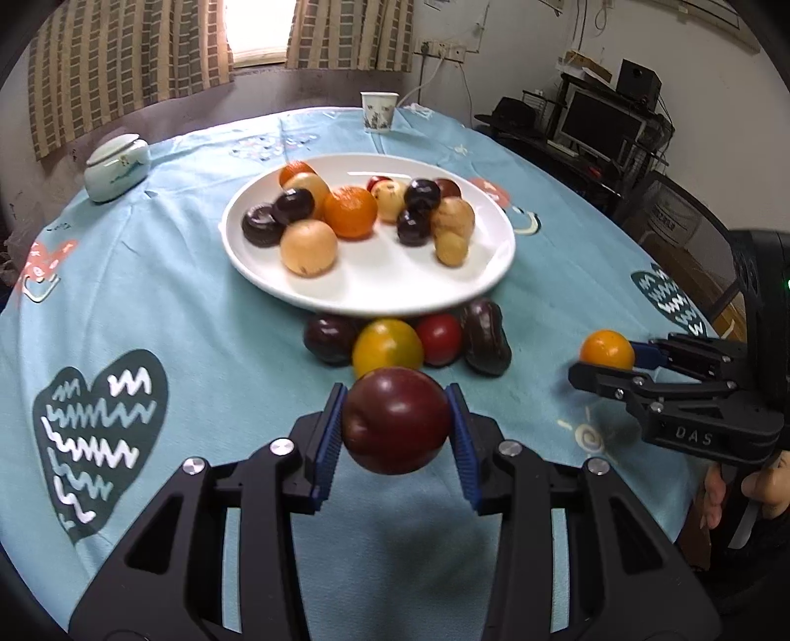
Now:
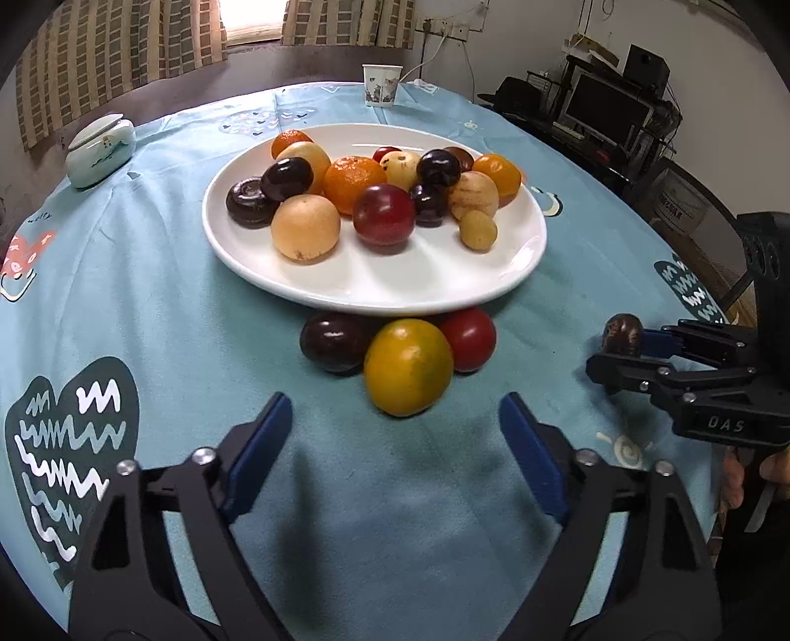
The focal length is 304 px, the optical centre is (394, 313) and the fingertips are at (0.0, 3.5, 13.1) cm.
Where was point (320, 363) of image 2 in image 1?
[319, 354]
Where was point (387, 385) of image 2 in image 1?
[367, 370]
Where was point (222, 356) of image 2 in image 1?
[240, 348]
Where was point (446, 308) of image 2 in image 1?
[421, 312]
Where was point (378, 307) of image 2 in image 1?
[367, 311]
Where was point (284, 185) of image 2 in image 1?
[290, 211]
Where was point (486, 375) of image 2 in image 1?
[455, 369]
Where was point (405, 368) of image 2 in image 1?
[381, 356]
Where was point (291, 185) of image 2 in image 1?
[296, 211]
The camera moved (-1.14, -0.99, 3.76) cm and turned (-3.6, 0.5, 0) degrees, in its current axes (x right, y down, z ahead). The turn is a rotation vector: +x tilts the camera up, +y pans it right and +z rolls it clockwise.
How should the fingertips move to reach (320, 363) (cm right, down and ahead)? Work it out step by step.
Same point in image 1: (319, 354)
Lens distortion: small
Corrected for the turn = (319, 354) rotated by (3.6, -0.5, 0) degrees = (317, 335)
Parallax in y = 335 - 363 = -28 px
Pixels from centre = 335 - 313 = 22 px
Depth = (focal length · move down - pixels from centre · move ahead) / parallax = (304 · (-0.99) - 22 · 3.76) / (-28) = (-300.96 - 82.72) / (-28) = -383.68 / (-28) = 13.7 cm
Right of the camera ≈ -3.5 cm
Down from the camera ≈ 2.3 cm
Offset = (right, down, depth) - fingertips = (-3.5, 2.3, 13.7) - (0.0, 3.5, 13.1) = (-3.5, -1.2, 0.6) cm
Between the fingers? maybe
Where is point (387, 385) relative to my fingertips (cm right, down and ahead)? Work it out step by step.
Same point in image 1: (367, 370)
Lens distortion: small
Corrected for the turn = (367, 370) rotated by (3.6, -0.5, 0) degrees = (365, 350)
Parallax in y = 350 - 385 = -35 px
Pixels from centre = 350 - 313 = 37 px
Depth = (focal length · move down - pixels from centre · move ahead) / parallax = (304 · (-0.99) - 37 · 3.76) / (-35) = (-300.96 - 139.12) / (-35) = -440.08 / (-35) = 12.6 cm
Right of the camera = (x - centre x) · depth / focal length = (387 - 394) · 12.6 / 304 = -0.3 cm
Down from the camera = (y - centre y) · depth / focal length = (385 - 313) · 12.6 / 304 = 3.0 cm
Offset = (right, down, depth) - fingertips = (-0.3, 3.0, 12.6) - (0.0, 3.5, 13.1) = (-0.3, -0.5, -0.5) cm
Between the fingers? yes
